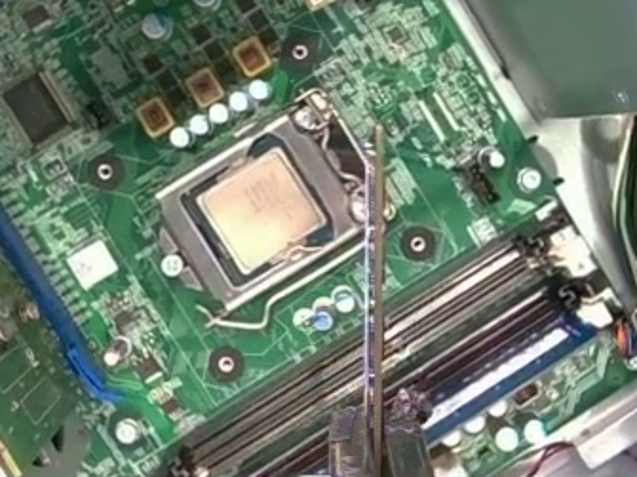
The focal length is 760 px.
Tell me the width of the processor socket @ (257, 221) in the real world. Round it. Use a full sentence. The estimated width of the processor socket @ (257, 221) is 3 inches.
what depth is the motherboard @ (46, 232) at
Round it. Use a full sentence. The depth of the motherboard @ (46, 232) is 10 inches.
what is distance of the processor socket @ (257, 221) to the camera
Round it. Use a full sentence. The distance from the camera to the processor socket @ (257, 221) is 10 inches.
